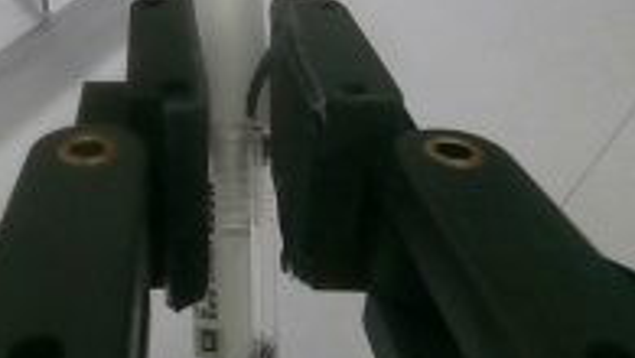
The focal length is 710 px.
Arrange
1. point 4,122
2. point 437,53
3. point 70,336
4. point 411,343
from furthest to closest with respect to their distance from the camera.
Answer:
point 437,53 > point 4,122 > point 411,343 > point 70,336

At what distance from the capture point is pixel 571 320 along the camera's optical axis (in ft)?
0.20

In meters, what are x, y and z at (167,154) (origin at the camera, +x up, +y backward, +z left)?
(0.003, -0.080, 0.017)

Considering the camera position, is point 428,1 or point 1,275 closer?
point 1,275

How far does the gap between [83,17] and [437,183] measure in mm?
164

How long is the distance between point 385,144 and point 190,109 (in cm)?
2.3

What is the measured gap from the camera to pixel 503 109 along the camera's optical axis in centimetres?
23.0

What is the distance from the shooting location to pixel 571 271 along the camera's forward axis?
66 millimetres

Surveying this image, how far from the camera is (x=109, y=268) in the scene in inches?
2.34

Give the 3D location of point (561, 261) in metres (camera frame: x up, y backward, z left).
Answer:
(-0.007, -0.067, -0.020)

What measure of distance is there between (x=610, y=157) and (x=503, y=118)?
0.109ft

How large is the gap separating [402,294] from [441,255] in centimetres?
1.5

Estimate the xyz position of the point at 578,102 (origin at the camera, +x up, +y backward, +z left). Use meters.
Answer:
(0.025, -0.237, -0.079)

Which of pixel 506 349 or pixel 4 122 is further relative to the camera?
pixel 4 122

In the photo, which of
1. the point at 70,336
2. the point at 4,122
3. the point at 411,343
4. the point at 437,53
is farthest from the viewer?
the point at 437,53

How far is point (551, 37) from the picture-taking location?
247 millimetres

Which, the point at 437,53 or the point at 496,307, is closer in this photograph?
the point at 496,307

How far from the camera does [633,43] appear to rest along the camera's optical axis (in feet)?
0.83

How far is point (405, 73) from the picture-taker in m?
0.23

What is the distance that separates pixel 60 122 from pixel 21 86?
0.02 m

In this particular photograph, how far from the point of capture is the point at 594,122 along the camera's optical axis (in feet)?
0.77

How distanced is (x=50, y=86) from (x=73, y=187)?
5.58 inches

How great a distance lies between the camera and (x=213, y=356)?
9.3 centimetres
